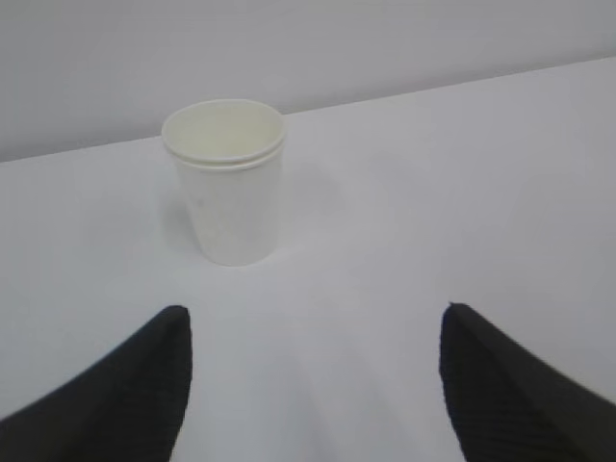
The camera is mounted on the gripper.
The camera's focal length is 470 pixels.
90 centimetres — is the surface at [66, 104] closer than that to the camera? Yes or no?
Yes
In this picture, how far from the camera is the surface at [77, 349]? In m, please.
0.255 metres
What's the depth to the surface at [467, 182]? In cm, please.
37.6 centimetres
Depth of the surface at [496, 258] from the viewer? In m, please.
0.306 metres
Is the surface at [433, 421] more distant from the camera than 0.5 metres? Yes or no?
No
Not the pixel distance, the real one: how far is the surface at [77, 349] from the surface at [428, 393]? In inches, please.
7.2 inches
